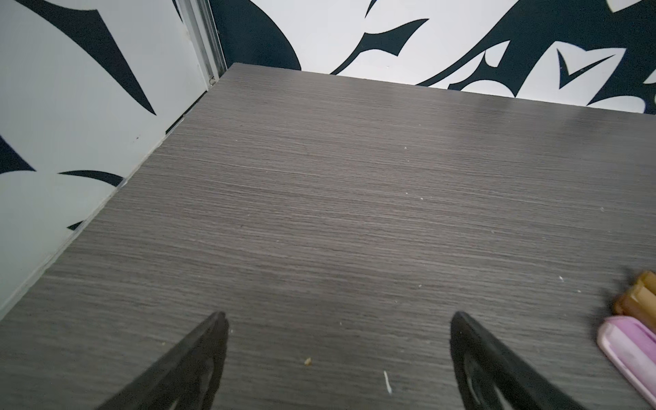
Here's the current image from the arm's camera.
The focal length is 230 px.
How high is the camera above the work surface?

17.0 cm

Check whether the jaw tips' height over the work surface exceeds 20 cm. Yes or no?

no

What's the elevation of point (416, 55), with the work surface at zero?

3.2 cm

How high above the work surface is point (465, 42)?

5.6 cm

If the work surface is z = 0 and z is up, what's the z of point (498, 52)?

4.7 cm

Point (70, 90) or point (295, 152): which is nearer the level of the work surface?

point (295, 152)

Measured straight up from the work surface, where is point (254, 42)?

2.6 cm

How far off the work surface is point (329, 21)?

6.3 cm

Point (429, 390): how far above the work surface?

0.0 cm

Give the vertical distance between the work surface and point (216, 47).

1.7 cm

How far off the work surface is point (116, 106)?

1.6 cm

